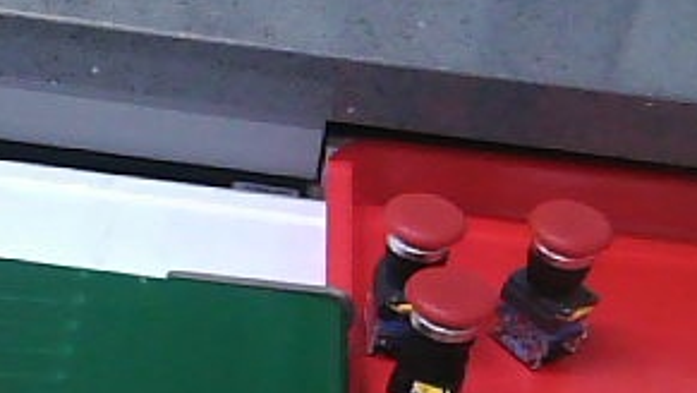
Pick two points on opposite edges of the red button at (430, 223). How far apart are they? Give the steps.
Real span: about 3.7 cm
Edge pixels: (383, 215), (466, 229)
Apparent span = sqrt((466 - 383)^2 + (229 - 215)^2) = 84 px
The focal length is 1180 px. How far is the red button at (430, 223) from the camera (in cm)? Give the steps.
Depth = focal length * real span / apparent span = 1180 * 3.7 / 84 = 52.0 cm
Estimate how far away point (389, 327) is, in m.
0.552
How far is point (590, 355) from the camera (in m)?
0.582
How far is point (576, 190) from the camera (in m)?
0.647
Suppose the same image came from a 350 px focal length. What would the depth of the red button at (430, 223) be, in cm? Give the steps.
Depth = focal length * real span / apparent span = 350 * 3.7 / 84 = 15.4 cm
